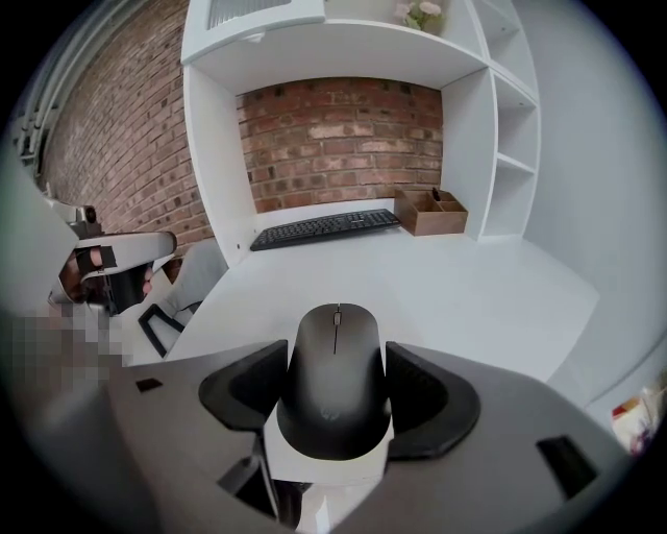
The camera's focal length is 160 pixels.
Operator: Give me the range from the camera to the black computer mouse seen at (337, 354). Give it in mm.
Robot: 86 mm
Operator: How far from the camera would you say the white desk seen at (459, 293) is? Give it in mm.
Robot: 231 mm
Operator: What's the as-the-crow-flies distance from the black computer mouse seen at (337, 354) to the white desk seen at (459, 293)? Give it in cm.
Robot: 25.8 cm
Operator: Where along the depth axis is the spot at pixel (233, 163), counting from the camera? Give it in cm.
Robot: 36.5 cm
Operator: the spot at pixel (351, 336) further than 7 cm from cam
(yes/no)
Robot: yes
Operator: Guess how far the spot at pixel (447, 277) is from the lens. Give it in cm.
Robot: 26.8 cm
